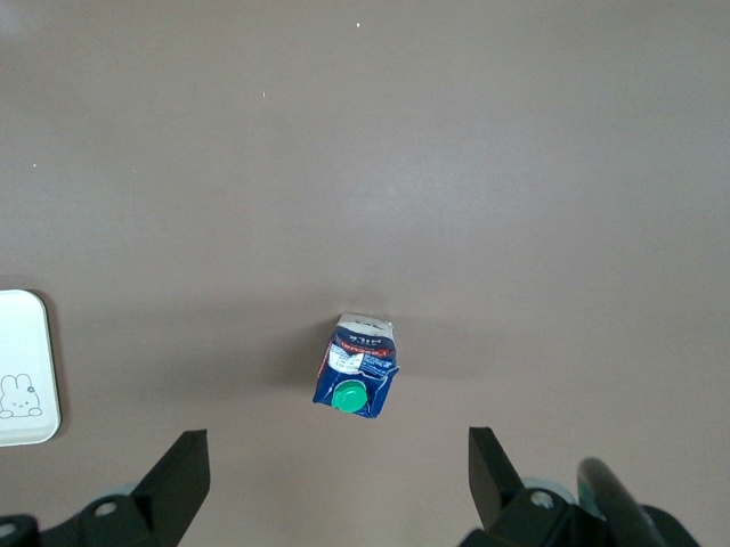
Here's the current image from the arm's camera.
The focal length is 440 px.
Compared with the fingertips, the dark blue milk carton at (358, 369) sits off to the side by 0.004 meters right.
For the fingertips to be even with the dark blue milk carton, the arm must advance 0.255 meters.
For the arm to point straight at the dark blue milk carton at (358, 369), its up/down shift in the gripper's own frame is 0.061 meters down.
